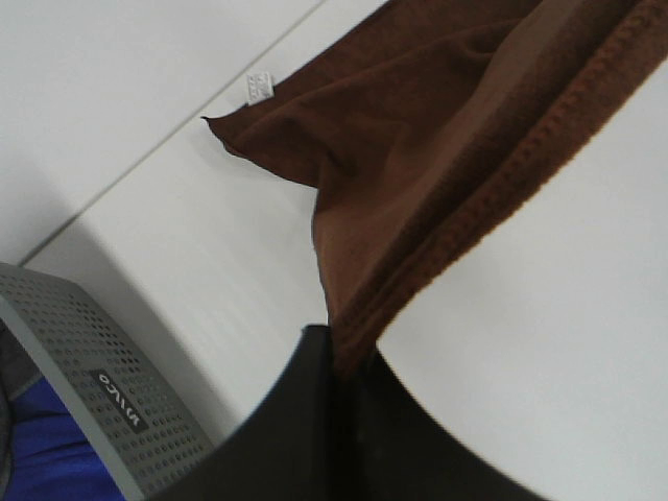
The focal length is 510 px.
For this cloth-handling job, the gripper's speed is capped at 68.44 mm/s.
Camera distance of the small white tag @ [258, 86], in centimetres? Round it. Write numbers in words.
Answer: Fifty-one centimetres
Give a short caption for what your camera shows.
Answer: Gripper holding up a cloth beside a basket
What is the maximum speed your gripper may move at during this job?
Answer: Your gripper may move at no more than 68.44 mm/s.
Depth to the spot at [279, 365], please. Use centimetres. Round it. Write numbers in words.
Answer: Forty-six centimetres
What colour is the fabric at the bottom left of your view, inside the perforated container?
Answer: Blue
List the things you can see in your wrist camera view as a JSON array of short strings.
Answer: ["cloth held in the gripper", "gripper fingers", "small tag", "perforated basket", "fabric in the basket", "flat work surface"]
